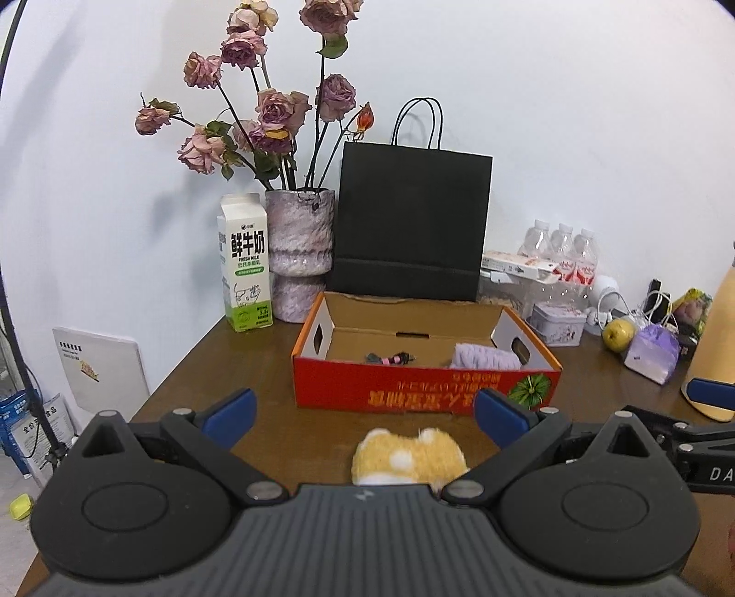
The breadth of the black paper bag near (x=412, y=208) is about 25.1 cm.
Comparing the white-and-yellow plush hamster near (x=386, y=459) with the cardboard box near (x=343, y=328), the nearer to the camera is the white-and-yellow plush hamster.
